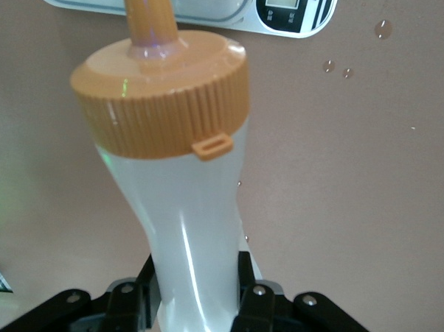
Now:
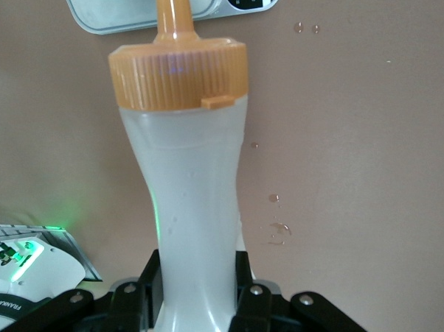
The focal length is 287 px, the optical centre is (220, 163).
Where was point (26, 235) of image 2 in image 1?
out of view
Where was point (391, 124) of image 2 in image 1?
[391, 190]
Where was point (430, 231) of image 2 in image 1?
[390, 291]
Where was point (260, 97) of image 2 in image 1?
[259, 133]
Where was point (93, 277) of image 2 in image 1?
[0, 286]
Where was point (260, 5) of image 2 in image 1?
[297, 30]
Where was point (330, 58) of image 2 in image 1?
[352, 109]
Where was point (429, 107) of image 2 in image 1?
[434, 182]
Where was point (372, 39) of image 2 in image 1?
[404, 100]
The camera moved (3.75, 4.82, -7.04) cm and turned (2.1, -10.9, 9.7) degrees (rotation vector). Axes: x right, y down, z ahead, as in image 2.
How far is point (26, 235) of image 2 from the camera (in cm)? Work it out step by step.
Same point in image 1: out of view, so can't triangulate
Estimated depth ~ 61.5 cm
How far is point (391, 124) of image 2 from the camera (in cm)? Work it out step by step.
Same point in image 1: (391, 190)
Lens distortion: small
Corrected for the turn = (391, 190) rotated by (-2.1, 10.9, -9.7) degrees = (480, 167)
Shift in x = 480 - 391 = 89 px
Pixels from centre = 480 - 220 = 260 px
Depth = (focal length * move right - pixels from centre * move ahead) / shift = (287 * 3.75 - 260 * (-7.04)) / 89 = (1076.25 - (-1830.4)) / 89 = 2906.65 / 89 = 32.7 cm
